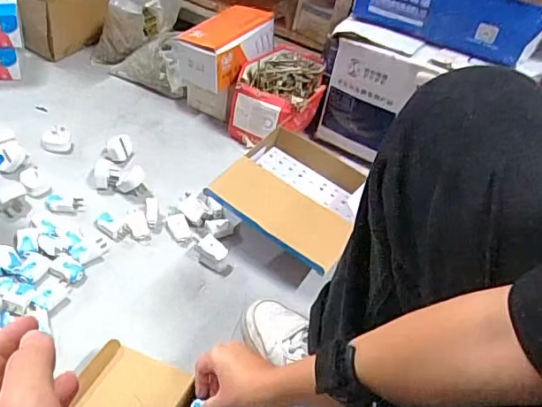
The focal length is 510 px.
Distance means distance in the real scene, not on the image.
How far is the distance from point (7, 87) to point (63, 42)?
0.722ft

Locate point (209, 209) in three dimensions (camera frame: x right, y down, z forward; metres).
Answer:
(-0.104, 0.010, 0.840)

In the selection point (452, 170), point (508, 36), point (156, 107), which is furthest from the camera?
point (156, 107)

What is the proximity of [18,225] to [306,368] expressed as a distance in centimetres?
52.9

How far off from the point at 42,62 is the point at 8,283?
1.966ft

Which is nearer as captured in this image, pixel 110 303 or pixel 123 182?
pixel 110 303

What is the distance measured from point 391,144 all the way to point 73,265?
1.611ft

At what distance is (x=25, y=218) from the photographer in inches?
29.78

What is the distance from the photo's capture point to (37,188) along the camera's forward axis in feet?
2.615

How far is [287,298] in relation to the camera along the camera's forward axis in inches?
29.70

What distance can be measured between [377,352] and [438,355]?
0.047 meters

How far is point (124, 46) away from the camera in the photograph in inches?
41.96

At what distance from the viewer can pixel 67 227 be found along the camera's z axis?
75.4 centimetres

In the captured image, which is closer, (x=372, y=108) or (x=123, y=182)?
(x=123, y=182)

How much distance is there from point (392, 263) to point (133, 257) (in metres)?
0.450

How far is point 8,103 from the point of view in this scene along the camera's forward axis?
948 millimetres

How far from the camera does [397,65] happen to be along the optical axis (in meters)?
0.859

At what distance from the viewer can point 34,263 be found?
689 mm

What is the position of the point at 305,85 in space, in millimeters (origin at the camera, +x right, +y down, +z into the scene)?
(58, -214, 957)

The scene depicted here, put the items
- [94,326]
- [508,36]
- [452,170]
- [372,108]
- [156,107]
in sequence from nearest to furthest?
[452,170] < [94,326] < [508,36] < [372,108] < [156,107]

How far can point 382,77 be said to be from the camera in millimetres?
882

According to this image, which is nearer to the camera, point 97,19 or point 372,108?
point 372,108

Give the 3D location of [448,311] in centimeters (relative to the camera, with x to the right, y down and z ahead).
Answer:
(11.1, 6.9, 35.0)
